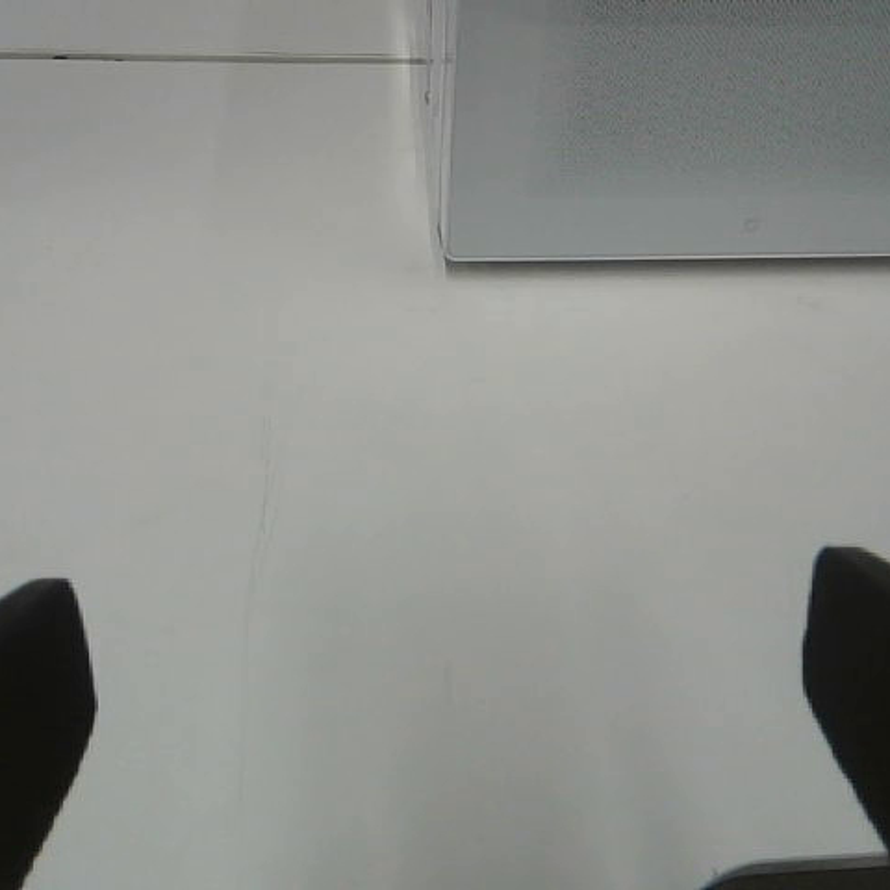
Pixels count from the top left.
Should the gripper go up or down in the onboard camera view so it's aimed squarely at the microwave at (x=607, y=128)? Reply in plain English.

Up, as the camera sees it.

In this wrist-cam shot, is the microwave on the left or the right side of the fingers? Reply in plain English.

Right.

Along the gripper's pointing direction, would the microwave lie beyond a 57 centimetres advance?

Nope

